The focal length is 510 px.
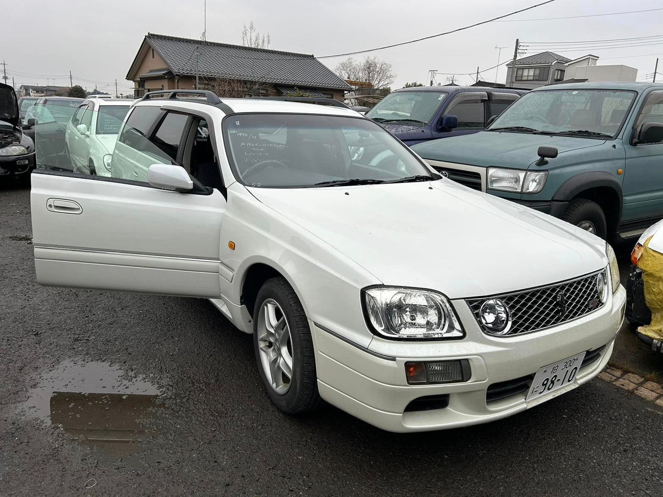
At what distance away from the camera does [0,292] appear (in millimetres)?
4461

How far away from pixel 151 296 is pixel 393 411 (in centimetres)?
306

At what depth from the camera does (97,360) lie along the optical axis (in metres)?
3.40

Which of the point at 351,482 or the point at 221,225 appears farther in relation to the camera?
the point at 221,225

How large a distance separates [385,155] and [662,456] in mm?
2523

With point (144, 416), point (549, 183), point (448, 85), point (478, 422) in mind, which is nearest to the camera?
point (478, 422)

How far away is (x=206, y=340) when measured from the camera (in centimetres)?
372

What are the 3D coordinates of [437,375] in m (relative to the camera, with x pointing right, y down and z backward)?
(0.44, 0.53, -2.11)

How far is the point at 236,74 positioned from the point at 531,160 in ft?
97.0

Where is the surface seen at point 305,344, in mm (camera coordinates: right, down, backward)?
(-127, 468, -2465)

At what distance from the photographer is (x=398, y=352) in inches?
81.6

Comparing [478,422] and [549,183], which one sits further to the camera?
[549,183]

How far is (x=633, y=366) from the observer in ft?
11.6

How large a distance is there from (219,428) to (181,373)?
700mm

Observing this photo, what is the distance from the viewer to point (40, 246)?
10.8 ft

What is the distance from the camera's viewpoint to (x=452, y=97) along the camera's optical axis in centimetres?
802

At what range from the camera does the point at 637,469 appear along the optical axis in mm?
2457

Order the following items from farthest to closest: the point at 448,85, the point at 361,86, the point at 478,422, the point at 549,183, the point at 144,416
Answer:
the point at 361,86
the point at 448,85
the point at 549,183
the point at 144,416
the point at 478,422

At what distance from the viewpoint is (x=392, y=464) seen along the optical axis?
247cm

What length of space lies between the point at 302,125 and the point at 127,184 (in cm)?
127

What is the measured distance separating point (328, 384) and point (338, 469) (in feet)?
1.44

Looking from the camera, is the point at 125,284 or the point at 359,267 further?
the point at 125,284

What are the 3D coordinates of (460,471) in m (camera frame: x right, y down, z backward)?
(0.62, 1.07, -2.44)
